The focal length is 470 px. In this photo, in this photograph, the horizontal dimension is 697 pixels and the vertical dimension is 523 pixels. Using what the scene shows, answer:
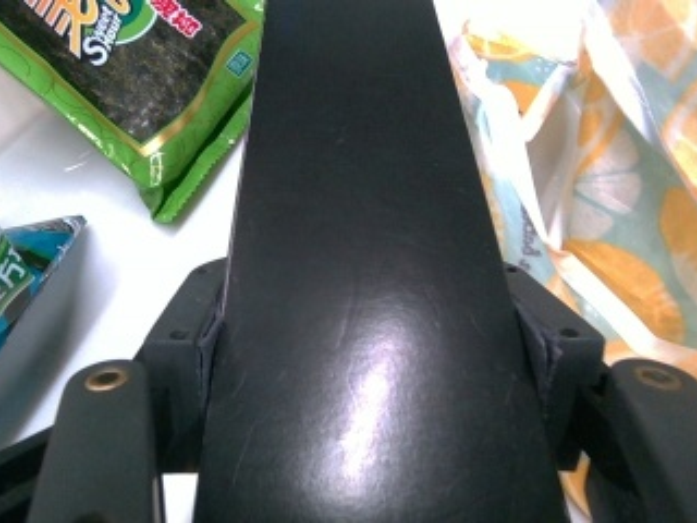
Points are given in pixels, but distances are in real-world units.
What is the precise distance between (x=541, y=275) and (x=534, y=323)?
5.0 cm

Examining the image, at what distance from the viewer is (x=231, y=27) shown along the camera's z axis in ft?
0.644

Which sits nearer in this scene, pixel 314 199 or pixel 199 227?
pixel 314 199

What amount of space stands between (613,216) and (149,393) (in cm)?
13.4

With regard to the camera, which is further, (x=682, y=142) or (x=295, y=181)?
(x=682, y=142)

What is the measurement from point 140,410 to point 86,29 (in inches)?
6.16

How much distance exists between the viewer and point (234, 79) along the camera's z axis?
0.193 m

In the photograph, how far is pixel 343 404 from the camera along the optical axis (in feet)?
0.229

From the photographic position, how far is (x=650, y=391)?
68 mm

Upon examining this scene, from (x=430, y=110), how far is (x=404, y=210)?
0.036 metres

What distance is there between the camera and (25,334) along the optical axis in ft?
0.466

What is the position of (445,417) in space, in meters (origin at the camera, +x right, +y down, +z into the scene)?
(0.014, 0.023, 0.070)

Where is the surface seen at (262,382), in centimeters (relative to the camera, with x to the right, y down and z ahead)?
(-1.3, 1.9, 7.2)

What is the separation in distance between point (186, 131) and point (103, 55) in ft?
0.125

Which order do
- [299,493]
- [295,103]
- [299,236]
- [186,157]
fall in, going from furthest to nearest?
[186,157]
[295,103]
[299,236]
[299,493]

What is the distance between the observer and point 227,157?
0.632 feet

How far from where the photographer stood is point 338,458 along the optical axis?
0.065m

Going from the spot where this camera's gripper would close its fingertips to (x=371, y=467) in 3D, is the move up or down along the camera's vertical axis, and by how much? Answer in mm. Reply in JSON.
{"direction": "down", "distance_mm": 20}

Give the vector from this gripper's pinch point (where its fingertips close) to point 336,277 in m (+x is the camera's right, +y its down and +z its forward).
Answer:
(-0.002, -0.005, -0.031)

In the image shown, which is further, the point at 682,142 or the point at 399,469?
the point at 682,142

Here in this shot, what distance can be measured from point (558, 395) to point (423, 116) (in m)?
0.068

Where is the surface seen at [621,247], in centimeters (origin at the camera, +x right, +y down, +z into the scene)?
(7.8, -0.4, 14.2)

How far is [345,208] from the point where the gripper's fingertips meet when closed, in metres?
0.029

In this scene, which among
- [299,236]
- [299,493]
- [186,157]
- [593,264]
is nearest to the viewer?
[299,493]

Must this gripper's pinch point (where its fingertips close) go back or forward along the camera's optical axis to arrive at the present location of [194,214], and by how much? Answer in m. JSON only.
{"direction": "forward", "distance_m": 0.063}

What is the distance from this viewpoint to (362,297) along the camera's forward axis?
0.081m

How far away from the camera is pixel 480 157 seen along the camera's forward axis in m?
0.123
